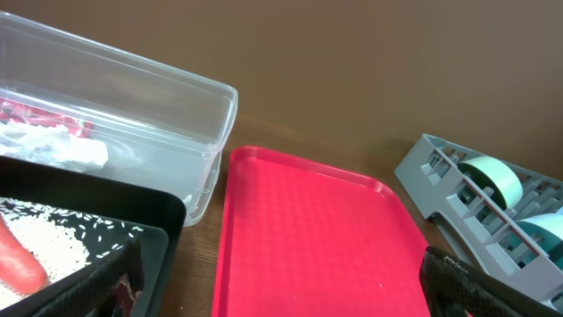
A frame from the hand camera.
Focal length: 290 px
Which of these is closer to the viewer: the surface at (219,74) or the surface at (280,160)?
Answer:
surface at (280,160)
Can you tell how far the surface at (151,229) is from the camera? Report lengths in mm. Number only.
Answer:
293
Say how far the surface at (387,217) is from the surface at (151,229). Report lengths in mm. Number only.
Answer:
354
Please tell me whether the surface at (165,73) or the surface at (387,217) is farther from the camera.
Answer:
surface at (387,217)
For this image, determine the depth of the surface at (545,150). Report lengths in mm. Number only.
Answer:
690
